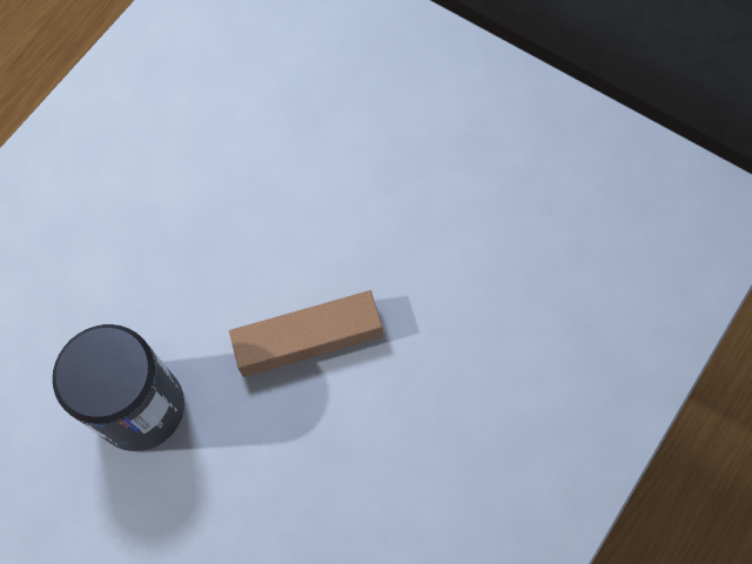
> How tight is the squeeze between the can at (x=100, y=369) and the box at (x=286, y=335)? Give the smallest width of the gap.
5 centimeters
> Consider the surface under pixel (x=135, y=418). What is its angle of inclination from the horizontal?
90°
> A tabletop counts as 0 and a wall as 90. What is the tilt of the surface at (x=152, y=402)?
90°
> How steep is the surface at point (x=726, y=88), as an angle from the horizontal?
90°
